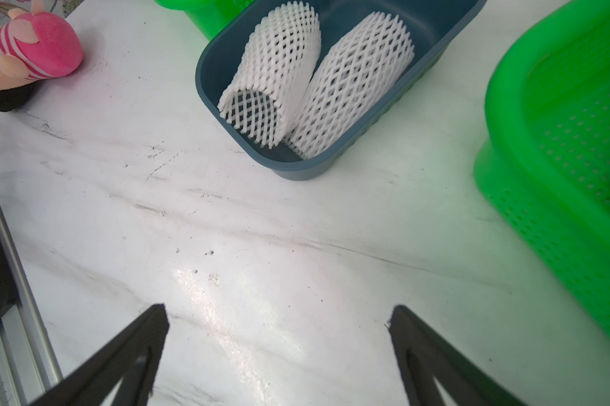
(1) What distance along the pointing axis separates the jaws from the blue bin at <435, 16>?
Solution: approximately 22.4 centimetres
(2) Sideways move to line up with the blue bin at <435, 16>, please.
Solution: right: 15.9 centimetres
